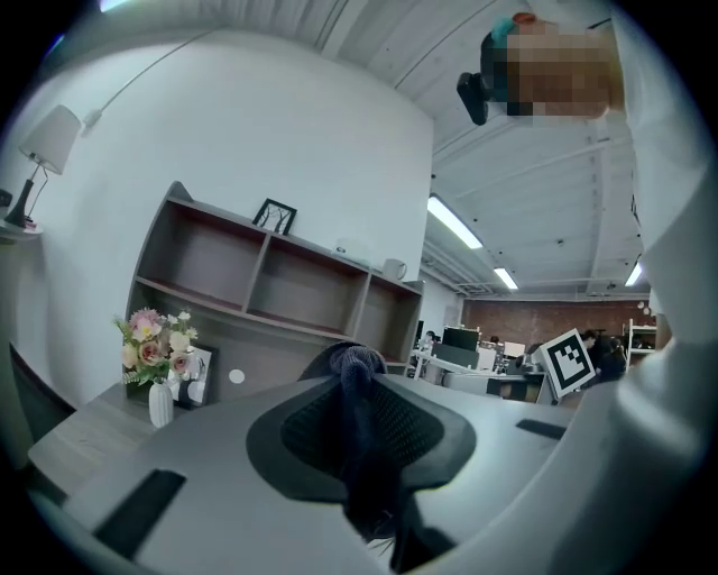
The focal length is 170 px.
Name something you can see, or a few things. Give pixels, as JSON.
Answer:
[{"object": "cloth", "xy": [357, 388]}]

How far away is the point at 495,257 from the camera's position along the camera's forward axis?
291.8 cm

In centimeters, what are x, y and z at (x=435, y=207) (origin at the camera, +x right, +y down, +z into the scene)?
(86.5, -91.4, 170.0)

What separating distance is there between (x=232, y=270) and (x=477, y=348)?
286.0 cm

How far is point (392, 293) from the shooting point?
0.738 metres

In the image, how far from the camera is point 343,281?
63.1cm

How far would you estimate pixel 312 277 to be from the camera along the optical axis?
0.575 meters

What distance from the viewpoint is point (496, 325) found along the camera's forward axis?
151.18 inches

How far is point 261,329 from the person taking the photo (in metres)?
0.481

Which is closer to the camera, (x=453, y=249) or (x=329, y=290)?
(x=329, y=290)

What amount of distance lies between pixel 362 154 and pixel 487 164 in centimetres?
165.5

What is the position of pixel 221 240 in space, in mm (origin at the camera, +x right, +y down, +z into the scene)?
(-421, -146, 427)

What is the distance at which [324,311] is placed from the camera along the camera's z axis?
1.938ft

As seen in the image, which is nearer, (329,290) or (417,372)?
(329,290)

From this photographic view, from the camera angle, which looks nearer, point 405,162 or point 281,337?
point 281,337

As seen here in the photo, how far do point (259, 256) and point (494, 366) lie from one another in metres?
2.850

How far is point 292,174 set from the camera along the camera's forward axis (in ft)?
1.772

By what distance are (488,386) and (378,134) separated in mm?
1142
